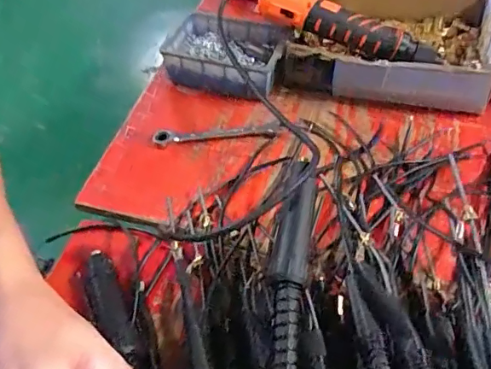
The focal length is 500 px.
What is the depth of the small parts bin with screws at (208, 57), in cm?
64.0
